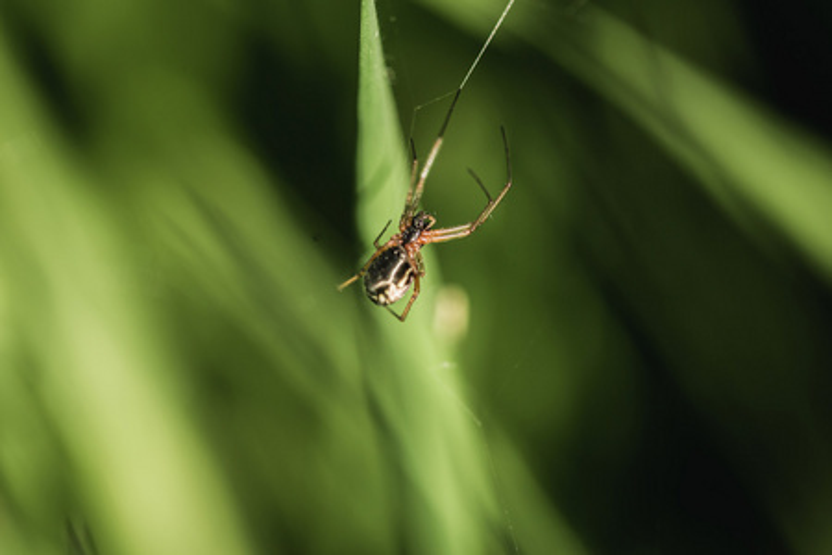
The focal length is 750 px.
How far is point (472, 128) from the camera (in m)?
0.040
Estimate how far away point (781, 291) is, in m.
0.039
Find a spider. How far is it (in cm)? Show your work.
Location: (418, 234)
Edges: (374, 302), (501, 128)
Apparent span = √((501 − 374)² + (302 − 128)²) = 215 px
Real span ≈ 1.2 cm
Distance = focal length × real span / apparent span = 750 × 1.2 / 215 = 4.2 cm
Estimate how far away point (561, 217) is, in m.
0.040
